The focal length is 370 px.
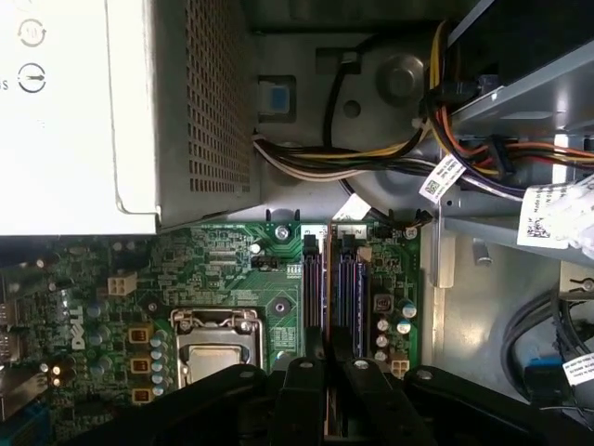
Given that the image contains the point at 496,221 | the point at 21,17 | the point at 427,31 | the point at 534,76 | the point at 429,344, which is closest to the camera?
the point at 21,17

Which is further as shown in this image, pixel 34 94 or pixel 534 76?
pixel 534 76

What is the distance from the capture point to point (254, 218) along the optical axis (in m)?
0.22

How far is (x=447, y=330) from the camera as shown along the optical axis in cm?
23.0

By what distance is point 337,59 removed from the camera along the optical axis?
0.686 ft

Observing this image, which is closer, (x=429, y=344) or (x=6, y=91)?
(x=6, y=91)

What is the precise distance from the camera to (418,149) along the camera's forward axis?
0.21m

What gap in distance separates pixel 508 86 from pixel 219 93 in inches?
3.72

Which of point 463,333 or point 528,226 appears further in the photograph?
point 463,333

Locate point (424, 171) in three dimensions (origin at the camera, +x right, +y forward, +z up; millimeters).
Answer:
(69, 198, 30)

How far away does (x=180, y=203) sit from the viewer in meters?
0.08

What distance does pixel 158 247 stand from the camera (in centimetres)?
21.2

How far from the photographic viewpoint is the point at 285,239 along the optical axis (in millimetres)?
210

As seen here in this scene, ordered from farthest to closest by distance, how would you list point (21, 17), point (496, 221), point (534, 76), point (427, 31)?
point (427, 31) → point (496, 221) → point (534, 76) → point (21, 17)

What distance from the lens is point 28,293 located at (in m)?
0.21

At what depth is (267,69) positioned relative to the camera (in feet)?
0.69

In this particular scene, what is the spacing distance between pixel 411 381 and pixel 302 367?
0.03m

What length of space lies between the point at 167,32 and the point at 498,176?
17.4cm

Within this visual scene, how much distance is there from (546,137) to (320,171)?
131 millimetres

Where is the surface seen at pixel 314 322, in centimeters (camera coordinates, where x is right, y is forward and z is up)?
(0.9, 20.8, -5.4)

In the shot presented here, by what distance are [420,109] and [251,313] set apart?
0.14m

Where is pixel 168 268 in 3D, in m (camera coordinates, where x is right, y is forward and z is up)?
(-0.075, 0.213, -0.024)
